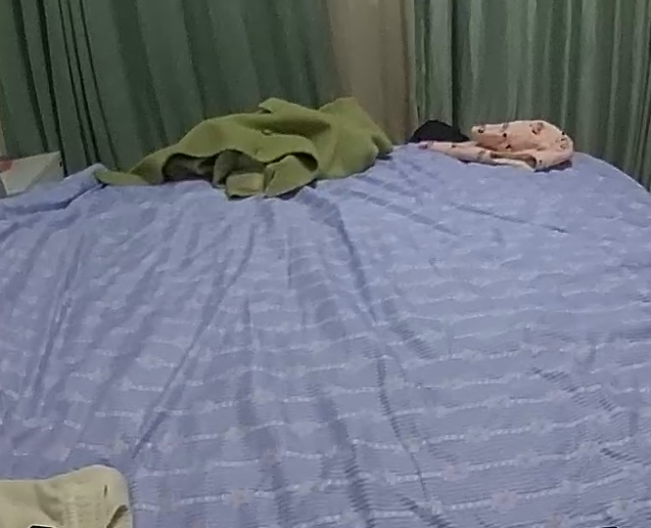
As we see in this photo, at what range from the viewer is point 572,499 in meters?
0.58

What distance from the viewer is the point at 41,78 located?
2228 millimetres

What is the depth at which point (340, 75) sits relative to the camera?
2345 millimetres

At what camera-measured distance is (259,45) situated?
2328 millimetres

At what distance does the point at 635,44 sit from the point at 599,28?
0.19 meters

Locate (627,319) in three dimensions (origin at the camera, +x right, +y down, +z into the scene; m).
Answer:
(0.500, 0.077, 0.899)

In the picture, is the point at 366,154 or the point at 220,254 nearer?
the point at 220,254

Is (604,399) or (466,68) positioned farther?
(466,68)

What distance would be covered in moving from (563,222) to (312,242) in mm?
562

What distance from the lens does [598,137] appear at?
8.372 ft

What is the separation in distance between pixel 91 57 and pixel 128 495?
81.57 inches

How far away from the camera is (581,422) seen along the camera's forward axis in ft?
2.27

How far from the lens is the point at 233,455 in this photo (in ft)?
2.22

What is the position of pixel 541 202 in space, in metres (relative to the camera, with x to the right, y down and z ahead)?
(0.510, -0.156, 1.356)

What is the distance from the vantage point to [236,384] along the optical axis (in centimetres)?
77.9

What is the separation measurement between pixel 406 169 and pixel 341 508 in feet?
3.57

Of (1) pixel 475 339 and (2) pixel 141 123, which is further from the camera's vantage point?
(2) pixel 141 123

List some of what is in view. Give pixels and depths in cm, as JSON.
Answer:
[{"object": "purple-blue bedspread", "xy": [380, 382], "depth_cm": 77.5}]
